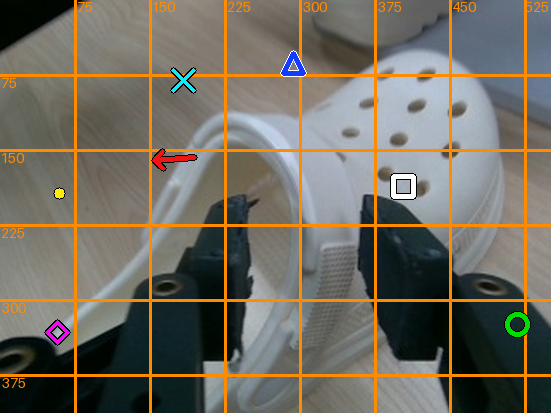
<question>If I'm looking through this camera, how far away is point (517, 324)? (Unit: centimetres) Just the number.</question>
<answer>6.0</answer>
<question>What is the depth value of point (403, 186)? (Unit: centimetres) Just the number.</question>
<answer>16.3</answer>
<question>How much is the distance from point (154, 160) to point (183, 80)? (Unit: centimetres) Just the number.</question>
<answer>8.7</answer>
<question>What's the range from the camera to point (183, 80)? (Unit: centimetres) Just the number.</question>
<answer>32.1</answer>
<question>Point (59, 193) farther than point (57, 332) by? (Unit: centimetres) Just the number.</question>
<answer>6.5</answer>
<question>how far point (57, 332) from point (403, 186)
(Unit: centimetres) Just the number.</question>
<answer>20.8</answer>
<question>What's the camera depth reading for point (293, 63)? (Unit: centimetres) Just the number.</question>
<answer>30.3</answer>
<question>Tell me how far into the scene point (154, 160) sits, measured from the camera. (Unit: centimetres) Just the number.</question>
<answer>27.8</answer>
